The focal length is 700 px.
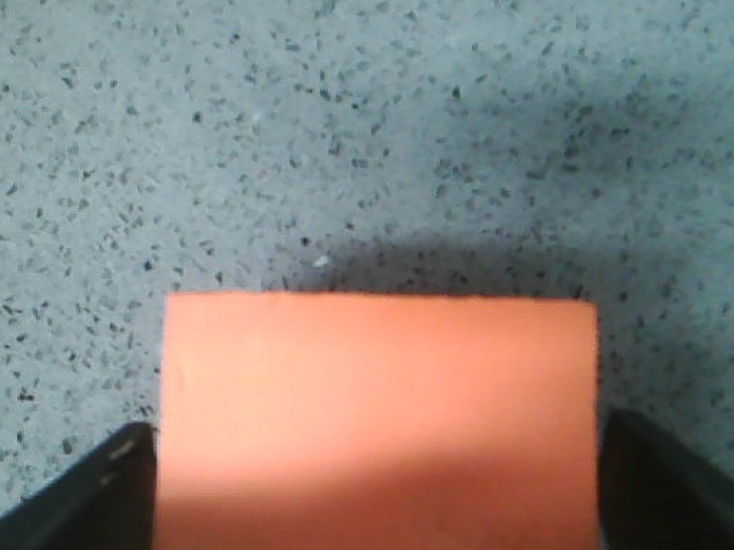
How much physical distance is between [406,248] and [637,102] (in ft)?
0.213

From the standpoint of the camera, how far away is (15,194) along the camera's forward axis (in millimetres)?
162

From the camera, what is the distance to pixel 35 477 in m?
0.152

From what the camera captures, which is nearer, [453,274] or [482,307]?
[482,307]

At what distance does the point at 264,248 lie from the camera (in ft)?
0.525

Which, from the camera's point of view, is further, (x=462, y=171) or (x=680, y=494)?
(x=462, y=171)

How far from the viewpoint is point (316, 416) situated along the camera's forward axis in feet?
0.311

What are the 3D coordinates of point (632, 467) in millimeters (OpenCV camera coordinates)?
(38, 27, 101)

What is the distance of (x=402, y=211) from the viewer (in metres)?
0.162

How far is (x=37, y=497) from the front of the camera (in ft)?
0.291

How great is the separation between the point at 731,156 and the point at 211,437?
0.135m

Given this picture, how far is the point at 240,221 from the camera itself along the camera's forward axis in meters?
0.161

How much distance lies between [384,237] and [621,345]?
58 mm

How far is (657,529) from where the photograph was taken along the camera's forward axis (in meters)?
0.094

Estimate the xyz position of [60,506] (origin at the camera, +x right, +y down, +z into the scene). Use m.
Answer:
(-0.037, 0.028, 0.086)

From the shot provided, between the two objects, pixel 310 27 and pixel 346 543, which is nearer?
pixel 346 543

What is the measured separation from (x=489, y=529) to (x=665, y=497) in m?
0.023

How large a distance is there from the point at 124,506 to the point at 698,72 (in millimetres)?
154

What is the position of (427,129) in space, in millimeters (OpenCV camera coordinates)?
(14, -34, 165)

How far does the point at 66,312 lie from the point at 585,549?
0.388 ft

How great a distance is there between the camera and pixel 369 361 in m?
0.096
